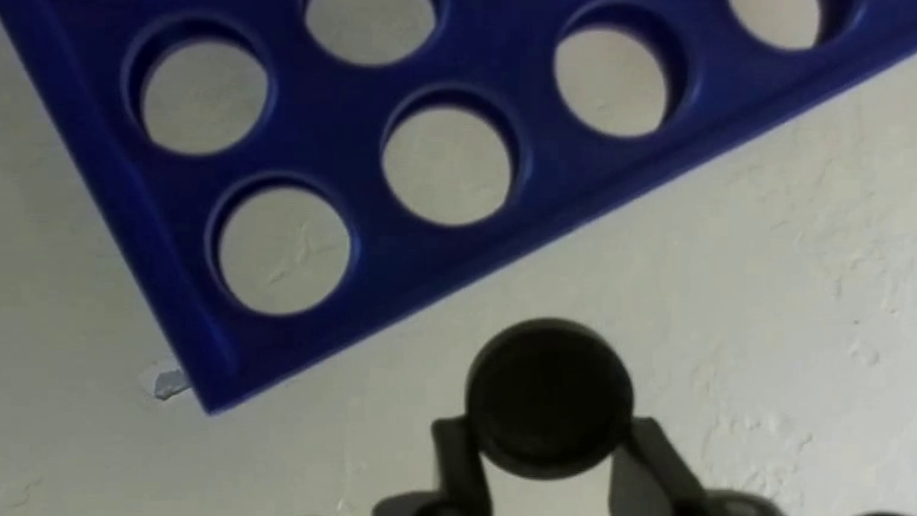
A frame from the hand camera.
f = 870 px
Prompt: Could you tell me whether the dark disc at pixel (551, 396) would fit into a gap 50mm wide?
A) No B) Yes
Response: B) Yes

